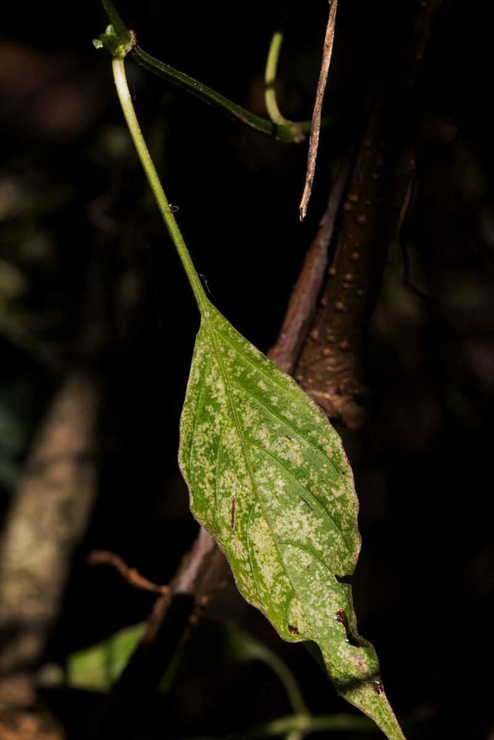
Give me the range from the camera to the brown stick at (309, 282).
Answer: 7.9 inches
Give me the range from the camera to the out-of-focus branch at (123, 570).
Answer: 9.4 inches
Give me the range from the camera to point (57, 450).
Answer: 13.8 inches
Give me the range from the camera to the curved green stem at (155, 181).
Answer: 6.1 inches
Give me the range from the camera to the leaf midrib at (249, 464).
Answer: 6.1 inches
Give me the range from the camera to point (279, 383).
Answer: 6.2 inches
